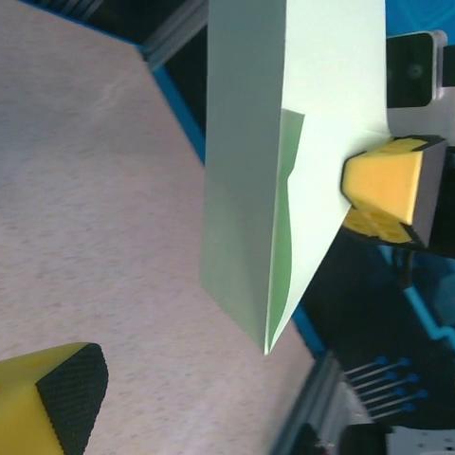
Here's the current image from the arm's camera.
Does the TCP fall short of the paper near (x=298, y=65) after 5 inches along its heading? Answer yes or no.
No
Is the gripper pointing at the paper near (x=298, y=65) tightly enough, meaning within 2 inches? Answer yes or no.
No
